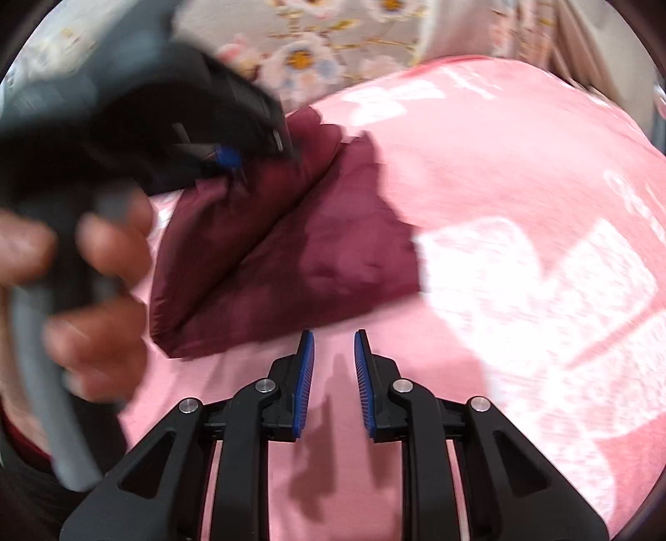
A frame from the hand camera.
Say the depth of the surface at (x=421, y=306).
Answer: 0.17 m.
Give me the depth of the surface at (x=345, y=384).
Answer: 0.16 m or so.
For this image, determine the depth of the surface at (x=460, y=84).
Answer: About 0.43 m.
Is it the surface at (x=480, y=81) or the surface at (x=135, y=306) that's closer to the camera?
Answer: Closer: the surface at (x=135, y=306)
Determine the additional camera distance of the surface at (x=432, y=89) over the surface at (x=404, y=346).
Answer: The surface at (x=432, y=89) is 0.29 m farther back.
